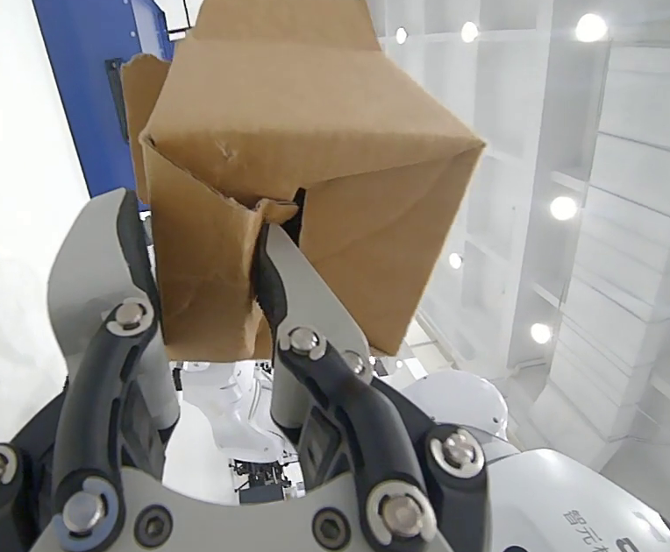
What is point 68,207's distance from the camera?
1.697 feet

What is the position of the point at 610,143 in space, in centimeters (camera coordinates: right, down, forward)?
(231.8, -113.1, 390.7)

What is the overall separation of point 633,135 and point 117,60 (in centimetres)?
423.2

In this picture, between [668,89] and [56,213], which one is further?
[668,89]

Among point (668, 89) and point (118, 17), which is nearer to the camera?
point (118, 17)

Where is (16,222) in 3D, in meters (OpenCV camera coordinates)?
(-0.336, -0.054, 0.382)

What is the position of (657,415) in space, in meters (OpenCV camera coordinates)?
(2.814, 1.220, 4.274)

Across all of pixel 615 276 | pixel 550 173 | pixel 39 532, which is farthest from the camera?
pixel 550 173

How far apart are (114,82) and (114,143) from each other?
97 mm

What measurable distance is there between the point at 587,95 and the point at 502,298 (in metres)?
2.36

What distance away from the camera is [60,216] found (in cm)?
48.7

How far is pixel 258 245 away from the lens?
0.388ft

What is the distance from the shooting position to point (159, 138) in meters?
0.10

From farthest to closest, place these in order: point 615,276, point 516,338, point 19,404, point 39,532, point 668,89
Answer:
point 516,338 → point 615,276 → point 668,89 → point 19,404 → point 39,532

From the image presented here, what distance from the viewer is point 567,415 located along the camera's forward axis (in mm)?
4905

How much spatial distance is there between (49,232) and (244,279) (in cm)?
46.6

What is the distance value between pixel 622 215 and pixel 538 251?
1.04 m

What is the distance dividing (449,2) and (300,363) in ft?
20.48

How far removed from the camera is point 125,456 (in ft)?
0.24

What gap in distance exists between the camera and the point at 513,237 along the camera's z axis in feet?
16.65

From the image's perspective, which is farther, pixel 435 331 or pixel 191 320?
pixel 435 331

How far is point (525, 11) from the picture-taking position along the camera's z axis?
4249mm

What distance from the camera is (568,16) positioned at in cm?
390.6
